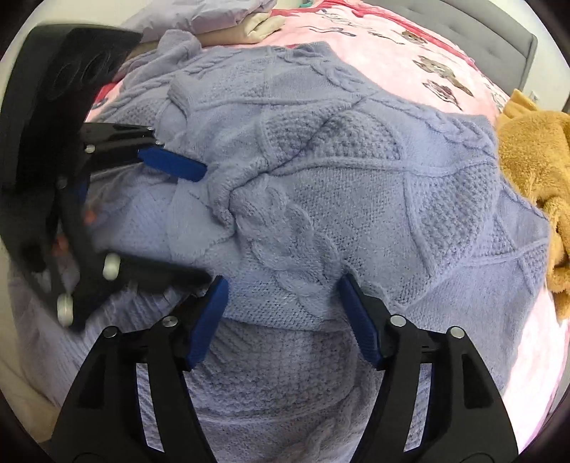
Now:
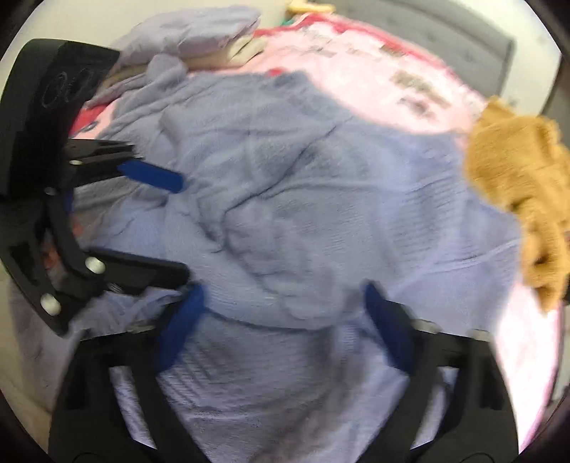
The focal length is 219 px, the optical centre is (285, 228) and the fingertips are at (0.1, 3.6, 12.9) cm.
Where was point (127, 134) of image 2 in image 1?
[134, 105]
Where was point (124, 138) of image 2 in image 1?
[131, 111]
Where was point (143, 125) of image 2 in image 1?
[150, 97]
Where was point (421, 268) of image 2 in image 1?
[453, 263]
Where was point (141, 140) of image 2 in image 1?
[148, 111]
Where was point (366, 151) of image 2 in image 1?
[394, 128]
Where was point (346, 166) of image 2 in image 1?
[373, 144]
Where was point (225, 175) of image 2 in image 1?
[236, 151]
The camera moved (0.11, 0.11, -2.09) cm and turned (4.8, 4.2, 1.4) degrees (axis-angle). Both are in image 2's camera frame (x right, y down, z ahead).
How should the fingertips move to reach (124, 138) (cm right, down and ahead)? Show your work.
Match in image 1: (131, 111)
Lens distortion: too large to triangulate
Estimated depth ≈ 19.5 cm
Right of the camera ≈ -19.6 cm
Down from the camera ≈ -11.1 cm
Offset = (right, down, depth) - fingertips = (-19.6, -11.1, 19.5) - (0.1, 3.6, 12.9) = (-19.7, -14.7, 6.6) cm
Between the fingers? no
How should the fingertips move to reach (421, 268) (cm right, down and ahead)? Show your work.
Match in image 1: (453, 263)
Lens distortion: too large to triangulate
Estimated depth ≈ 13.3 cm
Right of the camera ≈ 9.7 cm
Down from the camera ≈ 2.9 cm
Offset = (right, down, depth) - fingertips = (9.7, 2.9, 13.3) - (0.1, 3.6, 12.9) = (9.6, -0.7, 0.4) cm
Between the fingers? no
